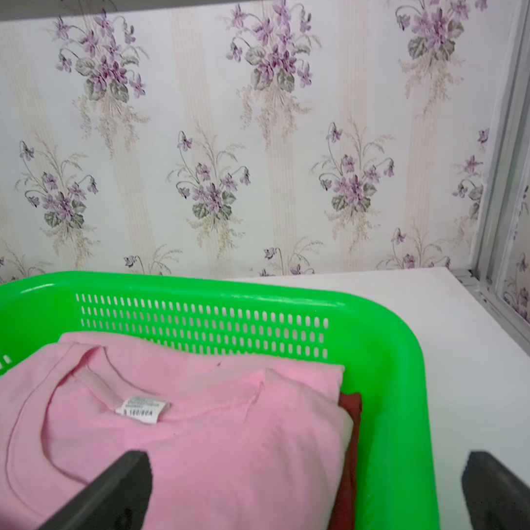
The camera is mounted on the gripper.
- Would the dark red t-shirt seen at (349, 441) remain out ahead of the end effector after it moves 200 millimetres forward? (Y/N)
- N.
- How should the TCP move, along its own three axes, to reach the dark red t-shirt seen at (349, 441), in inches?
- Go 1.2 inches to the right, 3.4 inches down and 3.1 inches forward.
